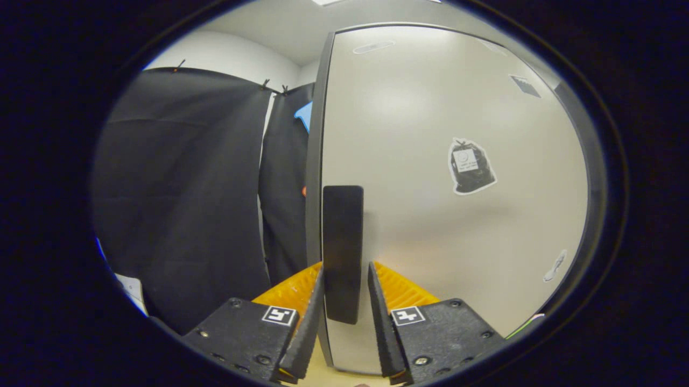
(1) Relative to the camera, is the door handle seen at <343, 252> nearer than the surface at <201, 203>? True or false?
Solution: True
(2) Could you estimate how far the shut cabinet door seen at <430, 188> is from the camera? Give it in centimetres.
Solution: 12.9 centimetres
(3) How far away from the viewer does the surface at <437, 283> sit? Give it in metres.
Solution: 0.120 metres
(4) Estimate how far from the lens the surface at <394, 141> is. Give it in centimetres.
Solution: 14.0 centimetres
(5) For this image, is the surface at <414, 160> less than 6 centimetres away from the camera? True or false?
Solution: False
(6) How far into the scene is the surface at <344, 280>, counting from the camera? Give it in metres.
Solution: 0.116 metres
